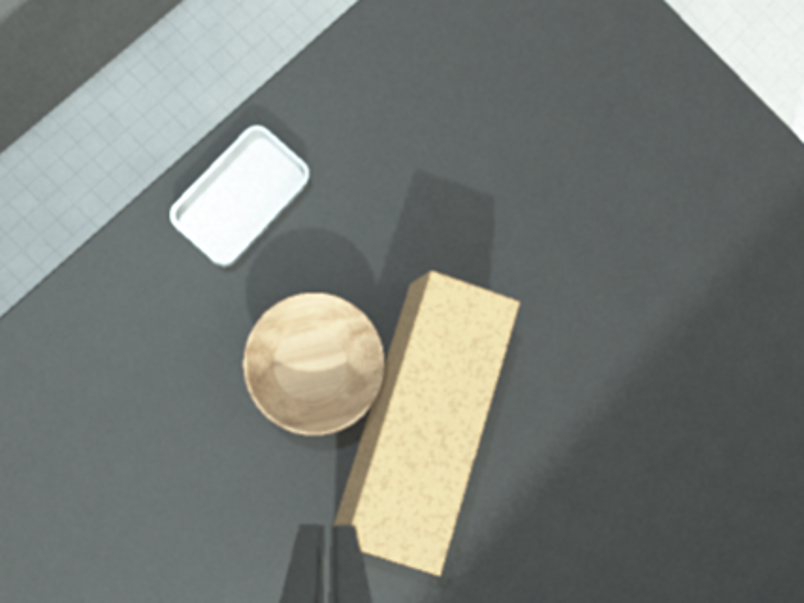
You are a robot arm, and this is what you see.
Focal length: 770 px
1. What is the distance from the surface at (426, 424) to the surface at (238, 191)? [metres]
0.196
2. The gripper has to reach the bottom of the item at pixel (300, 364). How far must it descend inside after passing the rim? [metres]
0.030
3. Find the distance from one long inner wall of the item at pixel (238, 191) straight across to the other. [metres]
0.047
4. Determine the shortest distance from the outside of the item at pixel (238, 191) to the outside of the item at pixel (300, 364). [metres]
0.047
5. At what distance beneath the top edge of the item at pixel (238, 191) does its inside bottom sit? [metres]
0.014
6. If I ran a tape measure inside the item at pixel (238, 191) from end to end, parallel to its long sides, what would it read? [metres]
0.082
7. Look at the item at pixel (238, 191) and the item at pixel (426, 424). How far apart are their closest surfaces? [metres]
0.096
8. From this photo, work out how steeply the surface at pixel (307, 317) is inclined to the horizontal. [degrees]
58
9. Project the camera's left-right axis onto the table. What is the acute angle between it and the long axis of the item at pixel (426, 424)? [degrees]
72
